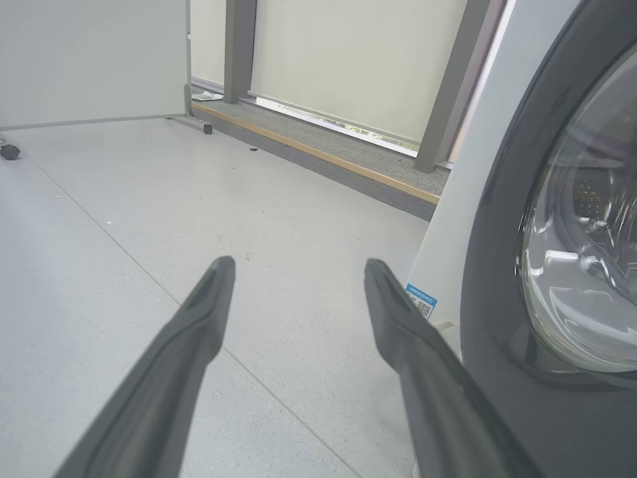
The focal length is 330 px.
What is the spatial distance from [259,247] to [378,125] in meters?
1.005

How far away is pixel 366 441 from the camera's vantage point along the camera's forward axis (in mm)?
559

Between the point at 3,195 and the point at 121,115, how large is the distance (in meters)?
0.743

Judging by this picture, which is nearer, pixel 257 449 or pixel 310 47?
pixel 257 449

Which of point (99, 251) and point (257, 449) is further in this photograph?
point (99, 251)

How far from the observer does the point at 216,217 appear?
1100mm

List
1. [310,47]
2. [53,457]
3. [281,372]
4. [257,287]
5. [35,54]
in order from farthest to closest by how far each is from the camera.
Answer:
[310,47], [35,54], [257,287], [281,372], [53,457]

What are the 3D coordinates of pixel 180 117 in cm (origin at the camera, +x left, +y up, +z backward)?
(85.1, 74.9, -196.8)

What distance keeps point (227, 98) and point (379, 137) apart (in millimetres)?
1039

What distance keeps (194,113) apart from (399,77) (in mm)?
1217

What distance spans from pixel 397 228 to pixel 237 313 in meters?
0.685

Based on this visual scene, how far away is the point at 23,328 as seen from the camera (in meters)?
0.629

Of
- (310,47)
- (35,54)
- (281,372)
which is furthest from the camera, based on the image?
(310,47)

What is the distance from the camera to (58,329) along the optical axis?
64.3 cm

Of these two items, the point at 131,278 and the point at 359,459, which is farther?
the point at 131,278

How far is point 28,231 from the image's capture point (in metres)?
0.892

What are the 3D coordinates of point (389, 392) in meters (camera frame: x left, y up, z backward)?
(-0.134, -0.295, -0.640)

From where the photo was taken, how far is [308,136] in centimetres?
161.9

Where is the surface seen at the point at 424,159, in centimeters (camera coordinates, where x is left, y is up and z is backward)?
(-44.4, 33.7, -139.3)

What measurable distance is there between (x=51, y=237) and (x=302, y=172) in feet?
3.280

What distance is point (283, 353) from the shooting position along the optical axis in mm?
682

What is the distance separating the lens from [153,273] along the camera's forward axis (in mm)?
829

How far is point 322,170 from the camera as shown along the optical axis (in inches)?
60.22
